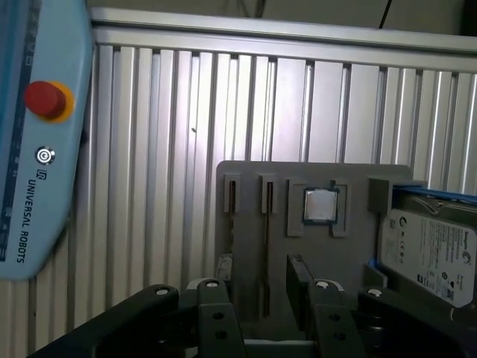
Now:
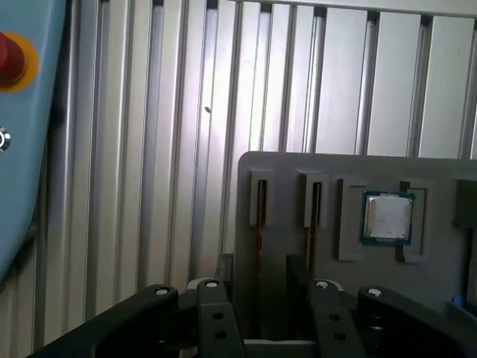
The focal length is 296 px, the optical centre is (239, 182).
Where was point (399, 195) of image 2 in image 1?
[327, 190]
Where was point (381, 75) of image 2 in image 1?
[317, 105]
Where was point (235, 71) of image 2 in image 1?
[213, 102]
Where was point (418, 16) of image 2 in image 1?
[341, 63]
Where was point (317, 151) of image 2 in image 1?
[272, 160]
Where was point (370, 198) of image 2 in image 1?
[308, 192]
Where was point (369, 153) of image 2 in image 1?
[309, 160]
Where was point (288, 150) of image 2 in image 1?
[251, 159]
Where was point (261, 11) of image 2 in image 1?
[231, 59]
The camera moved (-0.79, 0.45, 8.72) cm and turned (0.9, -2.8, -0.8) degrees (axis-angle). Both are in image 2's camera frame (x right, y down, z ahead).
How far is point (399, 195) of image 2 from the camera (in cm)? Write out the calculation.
Same point in image 1: (327, 190)
Lens distortion: small
Without the rotation = (327, 190) rotated by (-0.9, 2.8, 0.8) degrees = (343, 196)
Parallax in x = 343 - 399 = -56 px
Pixels from centre = 343 - 239 = 104 px
Depth = (focal length · move right - pixels from centre · move ahead) / parallax = (296 · (-0.79) - 104 · 8.72) / (-56) = (-233.84 - 906.88) / (-56) = -1140.72 / (-56) = 20.4 cm
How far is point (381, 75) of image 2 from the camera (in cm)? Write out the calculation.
Same point in image 1: (317, 105)
Lens distortion: small
Without the rotation = (317, 105) rotated by (-0.9, 2.8, 0.8) degrees = (333, 110)
Parallax in x = 333 - 381 = -48 px
Pixels from centre = 333 - 239 = 94 px
Depth = (focal length · move right - pixels from centre · move ahead) / parallax = (296 · (-0.79) - 94 · 8.72) / (-48) = (-233.84 - 819.68) / (-48) = -1053.52 / (-48) = 21.9 cm
